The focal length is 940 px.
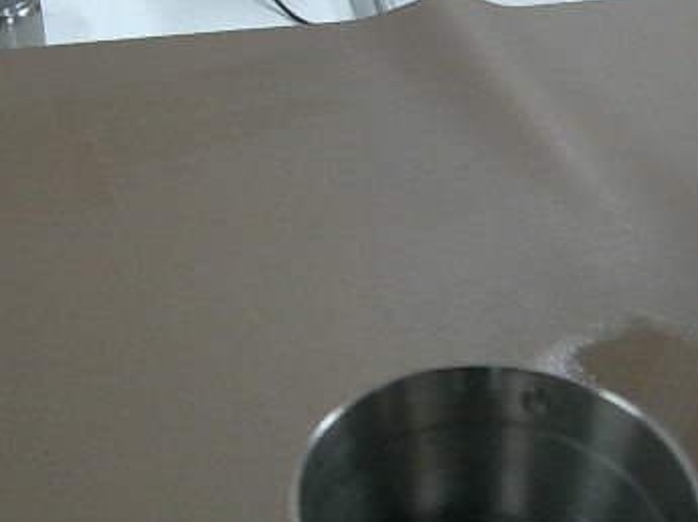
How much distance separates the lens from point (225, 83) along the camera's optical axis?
0.46 m

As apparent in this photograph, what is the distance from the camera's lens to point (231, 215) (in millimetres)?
388

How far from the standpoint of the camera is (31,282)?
0.35 metres

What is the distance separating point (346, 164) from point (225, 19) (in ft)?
1.06

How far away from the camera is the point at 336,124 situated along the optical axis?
44.2 centimetres

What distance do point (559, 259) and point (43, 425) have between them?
0.687 feet

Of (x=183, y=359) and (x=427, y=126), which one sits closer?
(x=183, y=359)

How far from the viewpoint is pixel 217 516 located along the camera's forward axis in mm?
288

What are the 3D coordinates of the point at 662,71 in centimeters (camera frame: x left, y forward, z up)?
(-17.5, 51.5, 10.6)

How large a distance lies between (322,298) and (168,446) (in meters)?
0.09

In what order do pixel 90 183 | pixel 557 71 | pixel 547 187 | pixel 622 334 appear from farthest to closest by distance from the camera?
pixel 557 71 → pixel 547 187 → pixel 90 183 → pixel 622 334

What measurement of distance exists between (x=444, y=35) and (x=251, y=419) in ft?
0.89

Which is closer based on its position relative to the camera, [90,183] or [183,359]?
[183,359]

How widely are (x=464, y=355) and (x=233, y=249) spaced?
10.0 centimetres

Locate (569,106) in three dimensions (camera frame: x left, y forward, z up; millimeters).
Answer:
(-113, 477, 80)

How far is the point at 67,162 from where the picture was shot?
400 mm

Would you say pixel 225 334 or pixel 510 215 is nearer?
pixel 225 334

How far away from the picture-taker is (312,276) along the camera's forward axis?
1.206ft

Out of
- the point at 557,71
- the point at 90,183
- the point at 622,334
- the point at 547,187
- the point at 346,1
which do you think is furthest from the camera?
the point at 346,1

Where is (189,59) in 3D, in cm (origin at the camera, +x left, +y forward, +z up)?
(7.8, 46.7, 9.9)

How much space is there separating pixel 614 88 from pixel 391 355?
237 mm

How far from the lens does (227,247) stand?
0.37 m

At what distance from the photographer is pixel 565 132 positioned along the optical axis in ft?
1.50
